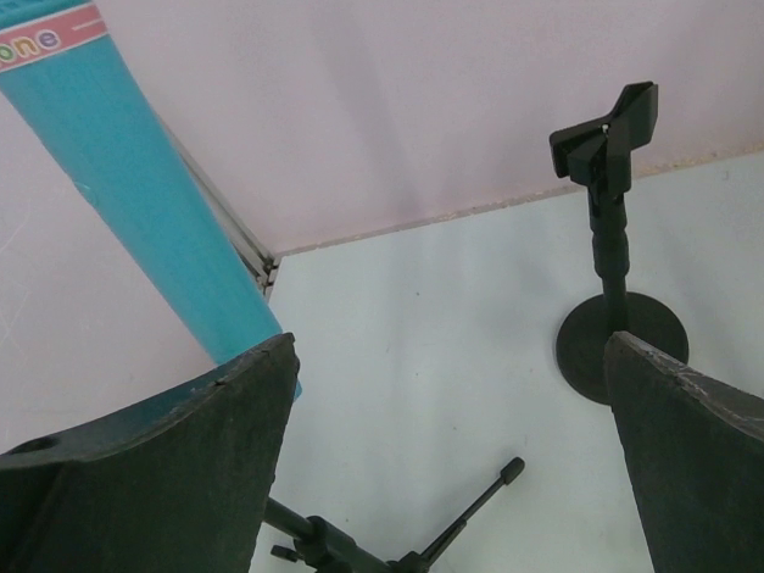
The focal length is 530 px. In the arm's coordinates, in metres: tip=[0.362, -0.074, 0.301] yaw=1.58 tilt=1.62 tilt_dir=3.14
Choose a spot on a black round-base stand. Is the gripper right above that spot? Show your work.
Black round-base stand: at (583, 335)
Where the gripper would land: below the image
Error right in the image ≈ 0.037 m
Error up in the image ≈ 0.190 m
Image right, in the arm's axes = (cos(yaw), sin(yaw)) = (cos(1.58), sin(1.58)) = (-0.009, 1.000)
Image up, in the arm's axes = (-sin(yaw), cos(yaw)) = (-1.000, -0.009)
Move = error right × image right + error up × image up = 0.037 × (-0.009, 1.000) + 0.190 × (-1.000, -0.009) = (-0.190, 0.035) m
New position = tip + move = (0.362, -0.074) + (-0.190, 0.035) = (0.172, -0.039) m
Length of the move = √((-0.190)² + 0.035²) = 0.193 m
Lined up (within 0.02 m)? 0.193 ≥ 0.02, so no
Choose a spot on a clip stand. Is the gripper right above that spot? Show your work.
Clip stand: at (594, 145)
Where the gripper would land: below the image
Error right in the image ≈ 0.064 m
Error up in the image ≈ 0.168 m
Image right, in the arm's axes = (cos(yaw), sin(yaw)) = (cos(1.58), sin(1.58)) = (-0.009, 1.000)
Image up, in the arm's axes = (-sin(yaw), cos(yaw)) = (-1.000, -0.009)
Move = error right × image right + error up × image up = 0.064 × (-0.009, 1.000) + 0.168 × (-1.000, -0.009) = (-0.169, 0.062) m
New position = tip + move = (0.362, -0.074) + (-0.169, 0.062) = (0.193, -0.012) m
Length of the move = √((-0.169)² + 0.062²) = 0.180 m
Lined up (within 0.02 m)? 0.180 ≥ 0.02, so no
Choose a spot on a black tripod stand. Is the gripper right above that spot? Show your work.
Black tripod stand: at (328, 549)
Where the gripper would land: below the image
Error right in the image ≈ -0.109 m
Error up in the image ≈ -0.006 m (measured in the arm's xy plane; from this camera angle, the point appears above the landing spot)
Image right, in the arm's axes = (cos(yaw), sin(yaw)) = (cos(1.58), sin(1.58)) = (-0.009, 1.000)
Image up, in the arm's axes = (-sin(yaw), cos(yaw)) = (-1.000, -0.009)
Move = error right × image right + error up × image up = -0.109 × (-0.009, 1.000) + (-0.006) × (-1.000, -0.009) = (0.007, -0.109) m
New position = tip + move = (0.362, -0.074) + (0.007, -0.109) = (0.369, -0.183) m
Length of the move = √(0.007² + (-0.109)²) = 0.109 m
Lined up (within 0.02 m)? 0.109 ≥ 0.02, so no
